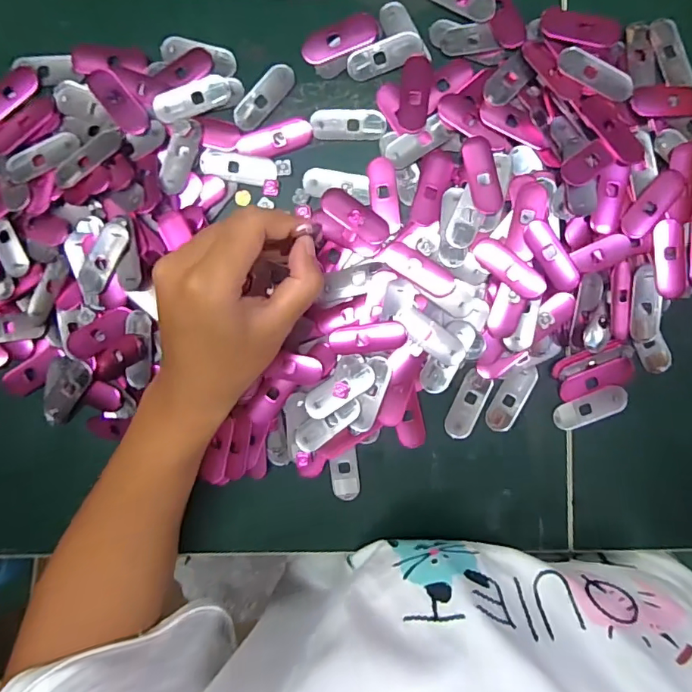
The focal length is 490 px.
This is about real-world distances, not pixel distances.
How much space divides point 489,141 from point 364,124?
83 mm

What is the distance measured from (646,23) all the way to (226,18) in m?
0.273

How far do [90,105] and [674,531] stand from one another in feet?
1.611

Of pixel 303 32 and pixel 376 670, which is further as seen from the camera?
pixel 303 32

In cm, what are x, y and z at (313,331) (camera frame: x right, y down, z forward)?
(-1.9, -1.0, 33.1)

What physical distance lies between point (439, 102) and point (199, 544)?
0.334 metres

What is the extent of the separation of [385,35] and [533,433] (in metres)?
0.279

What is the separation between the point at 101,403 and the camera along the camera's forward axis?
0.358 meters

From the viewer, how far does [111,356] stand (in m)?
0.350

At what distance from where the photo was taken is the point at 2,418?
0.381 metres

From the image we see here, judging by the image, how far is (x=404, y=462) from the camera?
333mm

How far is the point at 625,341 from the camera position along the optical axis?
298mm

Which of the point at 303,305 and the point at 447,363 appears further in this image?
the point at 447,363

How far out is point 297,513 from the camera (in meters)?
0.348

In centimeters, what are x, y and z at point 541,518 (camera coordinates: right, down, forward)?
(13.5, 11.7, 32.1)

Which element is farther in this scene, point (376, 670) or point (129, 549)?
point (129, 549)

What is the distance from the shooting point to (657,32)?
0.277 m

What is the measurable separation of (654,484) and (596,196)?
21.1cm

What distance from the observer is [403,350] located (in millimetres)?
312

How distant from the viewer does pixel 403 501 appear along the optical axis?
0.336 metres

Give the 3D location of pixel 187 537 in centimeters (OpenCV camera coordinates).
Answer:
(-10.3, 12.8, 35.3)
